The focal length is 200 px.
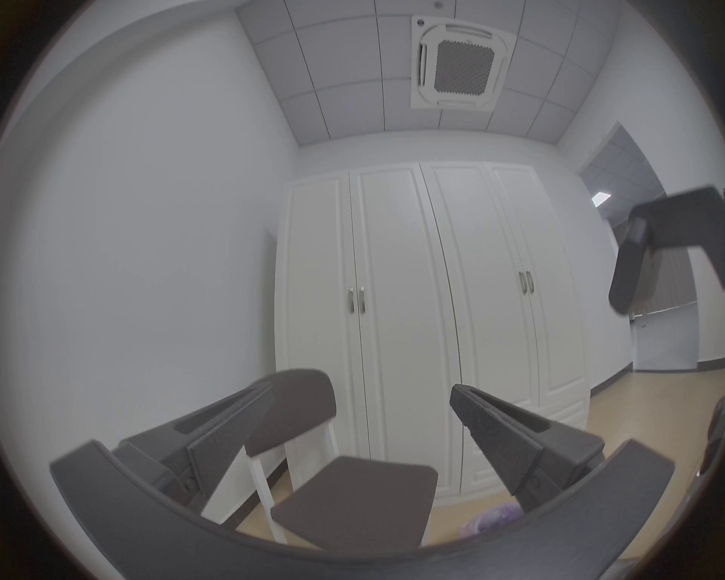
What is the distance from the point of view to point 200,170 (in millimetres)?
626

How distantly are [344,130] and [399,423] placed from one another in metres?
2.495

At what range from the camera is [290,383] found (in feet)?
1.739

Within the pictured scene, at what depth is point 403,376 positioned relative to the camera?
73.9 cm

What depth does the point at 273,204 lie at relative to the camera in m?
1.304

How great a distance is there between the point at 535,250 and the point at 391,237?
74.9 cm

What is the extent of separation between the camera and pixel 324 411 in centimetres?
60.8

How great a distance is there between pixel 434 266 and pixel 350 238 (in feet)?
1.304

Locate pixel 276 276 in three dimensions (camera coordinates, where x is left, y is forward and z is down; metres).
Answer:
(0.404, 0.883, -0.066)

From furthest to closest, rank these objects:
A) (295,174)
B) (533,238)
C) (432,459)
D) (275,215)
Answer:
(295,174), (275,215), (533,238), (432,459)

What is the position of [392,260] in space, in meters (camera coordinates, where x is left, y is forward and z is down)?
(-0.134, 0.846, -0.132)

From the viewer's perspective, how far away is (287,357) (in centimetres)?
81.1

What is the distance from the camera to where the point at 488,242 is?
81.1 centimetres

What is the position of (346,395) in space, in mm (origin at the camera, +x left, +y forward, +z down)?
(65, 747, 433)

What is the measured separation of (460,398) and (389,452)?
0.868 meters

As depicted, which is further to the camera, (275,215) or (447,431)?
(275,215)

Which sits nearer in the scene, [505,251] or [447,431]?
[447,431]

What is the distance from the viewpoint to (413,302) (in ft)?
2.616

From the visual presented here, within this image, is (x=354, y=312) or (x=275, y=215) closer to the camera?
(x=354, y=312)

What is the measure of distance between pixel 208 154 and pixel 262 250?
0.634 metres

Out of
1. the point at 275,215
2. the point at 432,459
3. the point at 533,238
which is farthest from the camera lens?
the point at 275,215

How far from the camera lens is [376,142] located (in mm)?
1748

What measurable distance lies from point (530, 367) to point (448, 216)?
0.802 m
